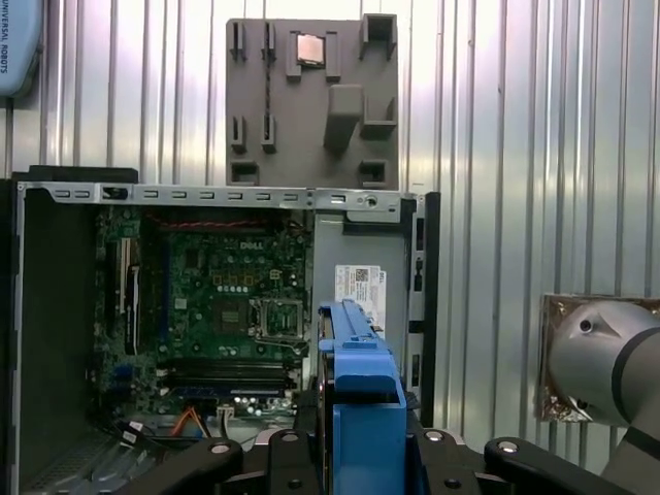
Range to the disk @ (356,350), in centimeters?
Around 13.6 cm.
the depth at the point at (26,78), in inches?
Close to 18.2 in.
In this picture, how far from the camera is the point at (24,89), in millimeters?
Roughly 468 mm.
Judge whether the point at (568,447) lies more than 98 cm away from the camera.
no
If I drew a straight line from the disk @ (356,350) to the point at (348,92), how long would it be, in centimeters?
Close to 27.9 cm.
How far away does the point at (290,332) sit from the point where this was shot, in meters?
I'd estimate 0.479 m.
